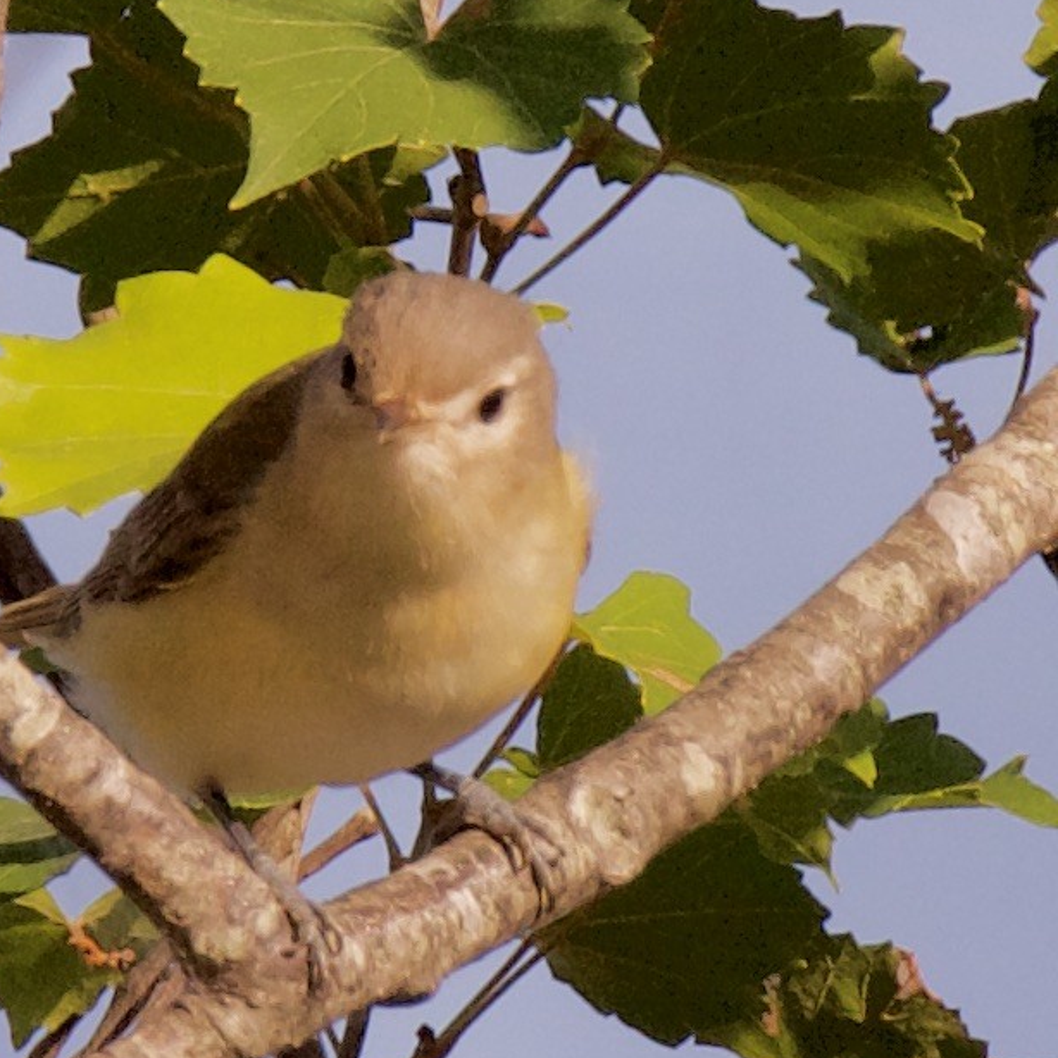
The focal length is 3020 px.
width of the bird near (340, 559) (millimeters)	49
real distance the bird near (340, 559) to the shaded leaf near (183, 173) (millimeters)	58
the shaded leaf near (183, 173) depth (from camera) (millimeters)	384
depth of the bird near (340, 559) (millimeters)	362
